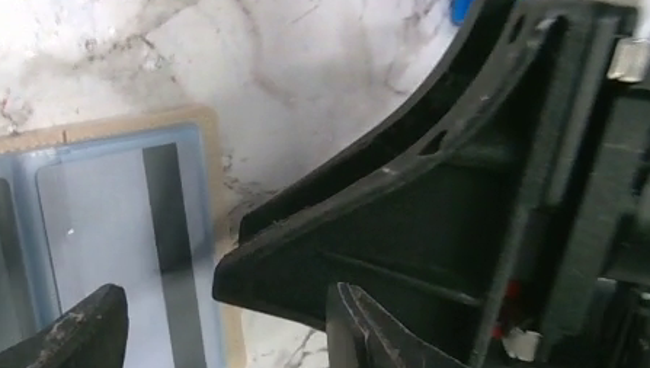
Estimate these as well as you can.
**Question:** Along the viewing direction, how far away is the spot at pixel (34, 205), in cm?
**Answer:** 18.0

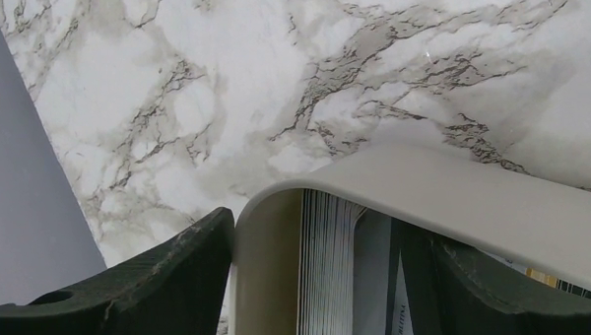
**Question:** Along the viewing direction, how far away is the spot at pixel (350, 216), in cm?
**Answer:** 14.6

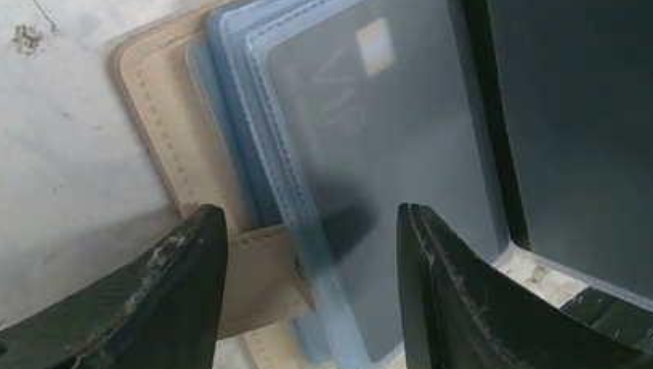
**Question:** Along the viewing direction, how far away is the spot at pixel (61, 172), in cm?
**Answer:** 13.9

